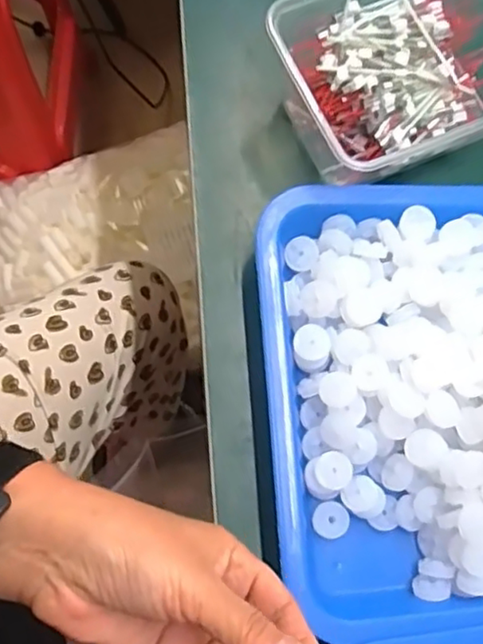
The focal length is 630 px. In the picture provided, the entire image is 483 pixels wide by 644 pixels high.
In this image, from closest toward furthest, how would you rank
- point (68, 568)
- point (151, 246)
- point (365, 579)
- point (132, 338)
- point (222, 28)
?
point (68, 568), point (365, 579), point (222, 28), point (132, 338), point (151, 246)

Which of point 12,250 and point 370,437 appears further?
point 12,250

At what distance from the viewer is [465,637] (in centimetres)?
31.1

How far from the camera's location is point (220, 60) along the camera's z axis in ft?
1.512

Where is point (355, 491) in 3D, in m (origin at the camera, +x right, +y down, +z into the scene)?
(0.065, 0.097, 0.345)

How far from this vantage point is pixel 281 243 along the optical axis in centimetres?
39.1

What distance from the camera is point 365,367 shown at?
352 mm

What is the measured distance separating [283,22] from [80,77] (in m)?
1.148

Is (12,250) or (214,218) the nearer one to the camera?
(214,218)

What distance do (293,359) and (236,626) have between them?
164 mm

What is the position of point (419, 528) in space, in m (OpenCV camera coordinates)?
(0.103, 0.120, 0.349)

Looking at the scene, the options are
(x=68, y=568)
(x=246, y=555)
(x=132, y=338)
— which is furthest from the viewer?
(x=132, y=338)

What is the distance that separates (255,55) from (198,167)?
97mm

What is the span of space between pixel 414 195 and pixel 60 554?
0.946ft

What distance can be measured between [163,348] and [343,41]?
0.358 metres

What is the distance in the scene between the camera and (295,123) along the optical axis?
0.439 meters

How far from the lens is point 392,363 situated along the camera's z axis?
1.181ft

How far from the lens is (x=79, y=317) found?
595mm

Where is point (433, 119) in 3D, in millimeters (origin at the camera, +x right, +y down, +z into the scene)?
(124, -127, 423)

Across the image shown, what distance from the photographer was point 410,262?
377 millimetres

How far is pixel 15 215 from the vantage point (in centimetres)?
98.0

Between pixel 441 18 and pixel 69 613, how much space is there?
41.0 cm

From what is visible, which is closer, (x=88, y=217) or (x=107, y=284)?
(x=107, y=284)
